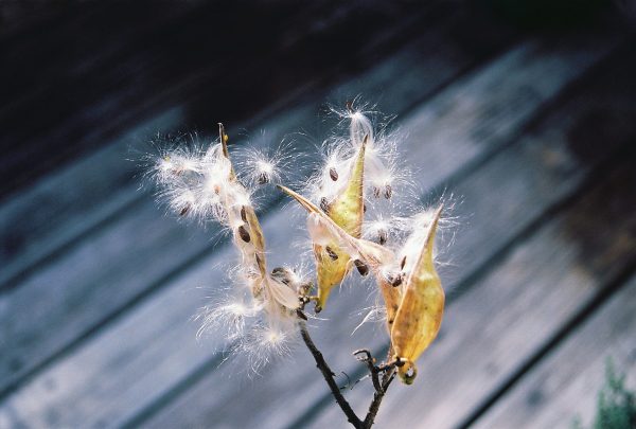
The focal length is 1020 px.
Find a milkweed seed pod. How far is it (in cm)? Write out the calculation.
Location: (419, 308)
Edge pixels: (406, 382), (440, 207)
Span in the image = √((440 - 406)² + (382 - 207)²) = 178 px
Actual span ≈ 8.2 cm
Distance from the camera = focal length × actual span / span in the image = 1020 × 8.2 / 178 = 47.0 cm
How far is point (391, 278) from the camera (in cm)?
47.1
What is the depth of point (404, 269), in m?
0.469
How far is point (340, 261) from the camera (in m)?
0.496
